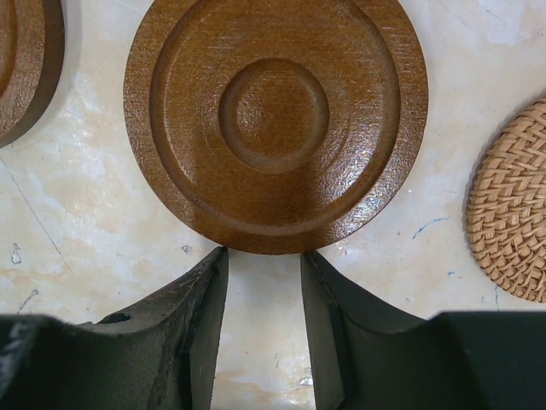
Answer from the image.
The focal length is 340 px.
pixel of the tan woven rattan coaster: (x=512, y=205)
the surface at (x=258, y=310) camera range: 6.3 inches.
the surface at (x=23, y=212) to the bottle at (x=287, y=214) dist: Can't see any bottle.
distance from camera to the surface at (x=90, y=95): 5.0 inches.
